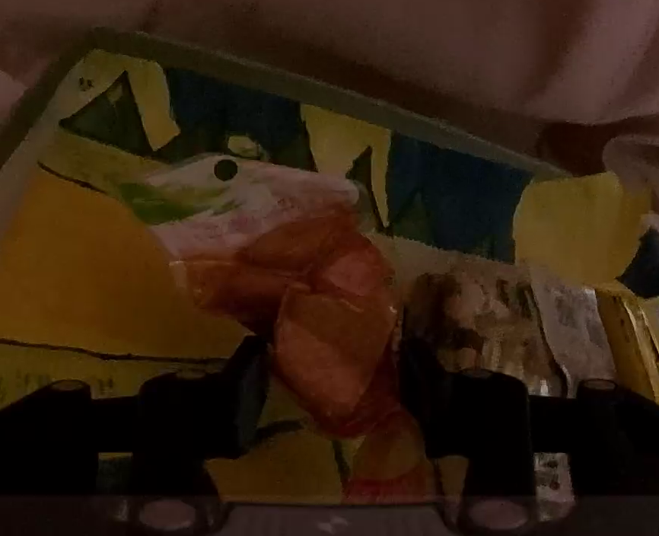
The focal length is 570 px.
[request] quick q: the spot at column 54, row 177 under 500 mm from the cam?
[reply] yes
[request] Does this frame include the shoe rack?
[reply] no
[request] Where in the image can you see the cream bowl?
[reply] not in this picture
